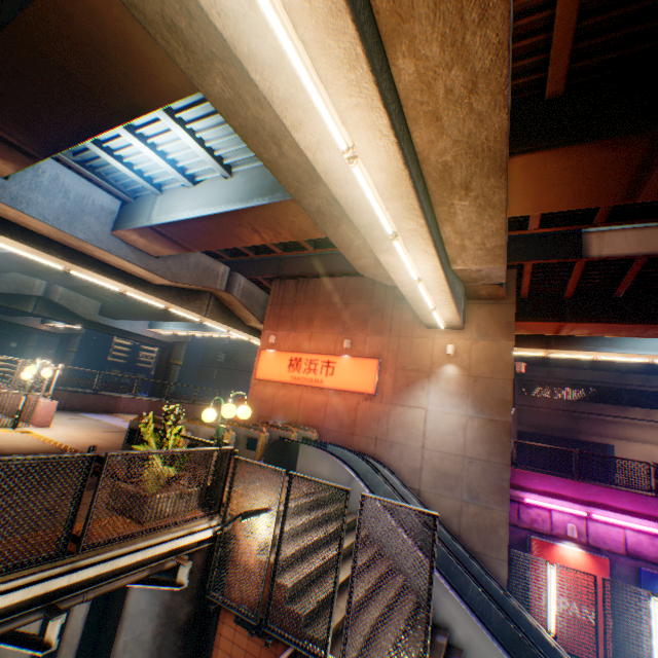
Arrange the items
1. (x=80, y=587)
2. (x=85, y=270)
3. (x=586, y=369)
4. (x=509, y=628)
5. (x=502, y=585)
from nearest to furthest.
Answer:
1. (x=80, y=587)
2. (x=509, y=628)
3. (x=502, y=585)
4. (x=85, y=270)
5. (x=586, y=369)

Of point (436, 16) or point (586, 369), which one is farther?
point (586, 369)

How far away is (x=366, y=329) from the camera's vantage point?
50.9ft

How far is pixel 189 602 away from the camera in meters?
5.83

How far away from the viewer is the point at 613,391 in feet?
102

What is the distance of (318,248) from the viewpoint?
49.8 feet

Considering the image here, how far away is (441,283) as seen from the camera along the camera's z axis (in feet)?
31.0

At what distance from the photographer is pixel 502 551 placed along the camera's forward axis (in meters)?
11.0

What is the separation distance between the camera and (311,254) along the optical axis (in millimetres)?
18375

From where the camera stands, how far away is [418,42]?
4.11m

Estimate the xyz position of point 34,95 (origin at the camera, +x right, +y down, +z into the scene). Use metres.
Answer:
(-6.27, -4.98, 7.00)

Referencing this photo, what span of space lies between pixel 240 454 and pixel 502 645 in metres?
8.53

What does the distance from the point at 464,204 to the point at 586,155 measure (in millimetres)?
2276

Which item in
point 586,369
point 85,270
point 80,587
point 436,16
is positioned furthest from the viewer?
point 586,369

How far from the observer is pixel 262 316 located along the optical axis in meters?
21.6

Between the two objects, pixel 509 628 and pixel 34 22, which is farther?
pixel 509 628

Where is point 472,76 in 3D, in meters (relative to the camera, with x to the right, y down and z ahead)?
(1.92, -3.38, 4.40)

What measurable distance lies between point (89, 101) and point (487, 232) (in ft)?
30.1

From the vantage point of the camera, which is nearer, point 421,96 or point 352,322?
point 421,96

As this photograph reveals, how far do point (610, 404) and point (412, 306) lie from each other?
30.1 m

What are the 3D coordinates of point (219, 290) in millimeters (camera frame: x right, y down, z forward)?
(-6178, -2175, 18562)

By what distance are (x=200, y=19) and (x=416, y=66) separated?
2871 millimetres

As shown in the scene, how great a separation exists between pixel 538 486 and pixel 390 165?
1552 cm
